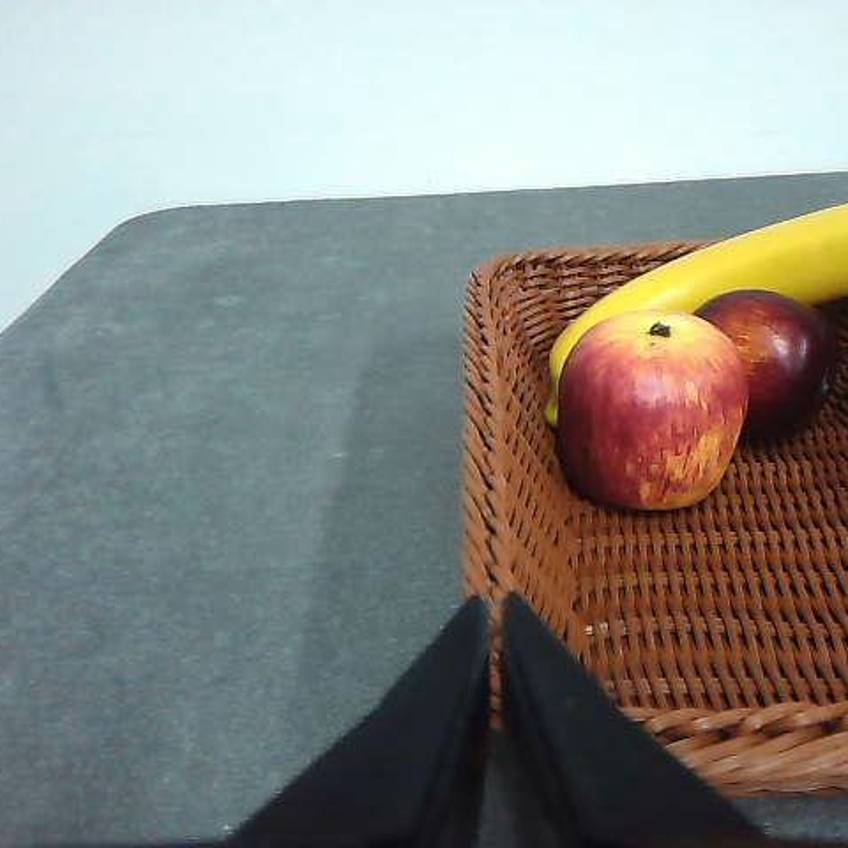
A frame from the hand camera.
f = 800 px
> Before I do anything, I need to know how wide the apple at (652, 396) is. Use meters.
0.067
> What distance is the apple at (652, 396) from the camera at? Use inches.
10.8
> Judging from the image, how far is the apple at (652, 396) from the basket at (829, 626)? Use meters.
0.095
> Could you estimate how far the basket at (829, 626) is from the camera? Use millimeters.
265
